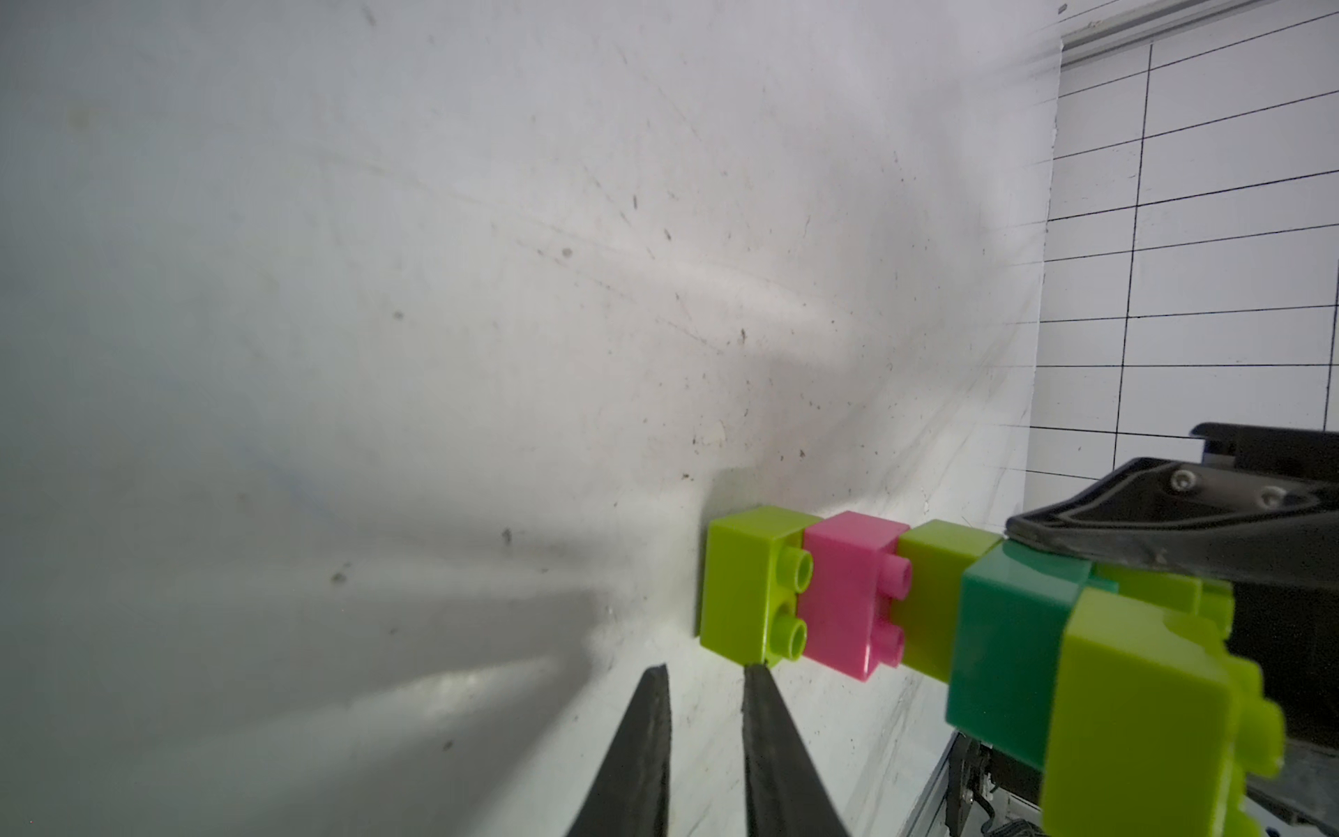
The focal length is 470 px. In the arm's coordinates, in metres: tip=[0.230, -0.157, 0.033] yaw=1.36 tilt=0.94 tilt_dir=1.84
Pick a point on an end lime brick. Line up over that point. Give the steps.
End lime brick: pixel (747, 586)
Going straight down, the gripper lands at: (626, 653)
Gap right in the image ≈ 0.023 m
Gap up in the image ≈ 0.011 m
Image right, in the arm's axes = (cos(yaw), sin(yaw)) = (cos(1.36), sin(1.36)) = (0.209, 0.978)
Image up, in the arm's axes = (-sin(yaw), cos(yaw)) = (-0.978, 0.209)
Move = gap right × image right + gap up × image up = 0.023 × (0.209, 0.978) + 0.011 × (-0.978, 0.209) = (-0.006, 0.025) m
Target = tip + move = (0.230, -0.157) + (-0.006, 0.025) = (0.224, -0.132) m
Distance to move = √((-0.006)² + 0.025²) = 0.026 m
Lined up to begin with (within 0.02 m)? 0.026 ≥ 0.02, so no
